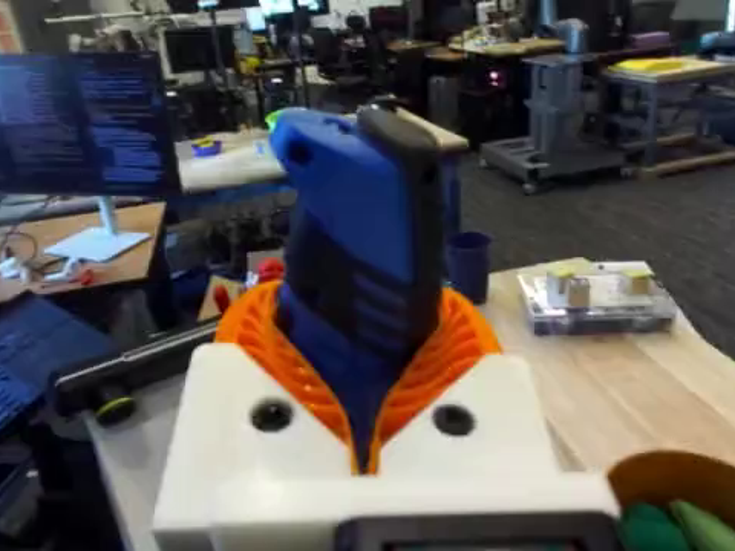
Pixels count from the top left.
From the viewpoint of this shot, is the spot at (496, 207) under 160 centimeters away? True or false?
False

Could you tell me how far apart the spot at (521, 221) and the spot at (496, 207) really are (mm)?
Around 246 millimeters

